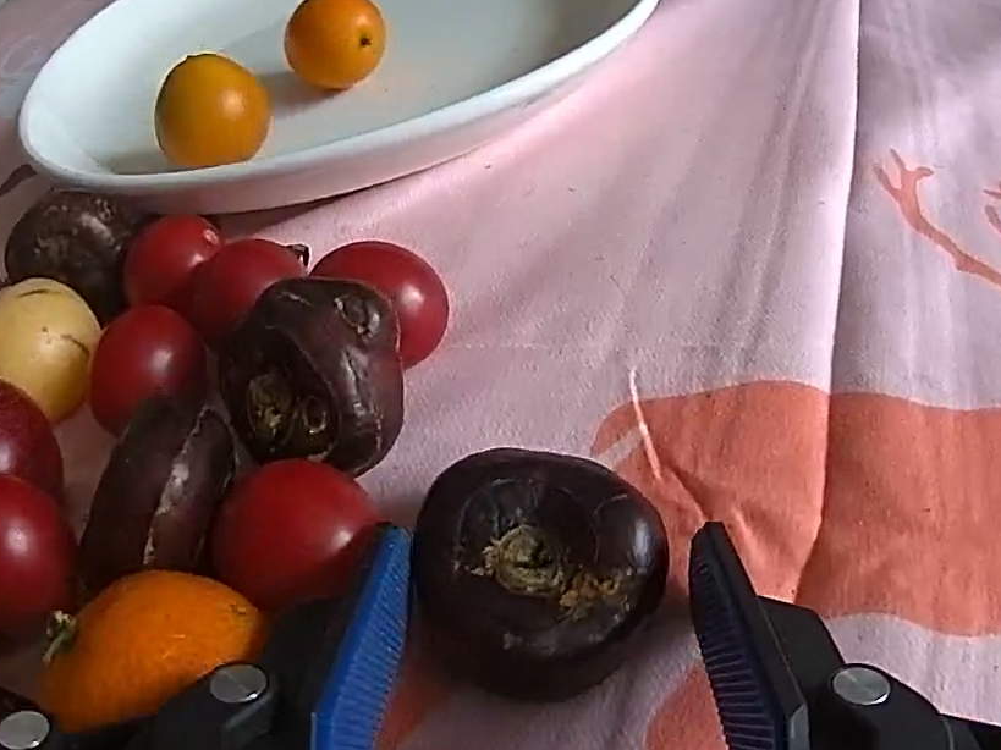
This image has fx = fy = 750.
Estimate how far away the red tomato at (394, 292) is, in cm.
16.9
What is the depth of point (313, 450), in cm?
13.5
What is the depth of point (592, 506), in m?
0.123
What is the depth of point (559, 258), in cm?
19.2
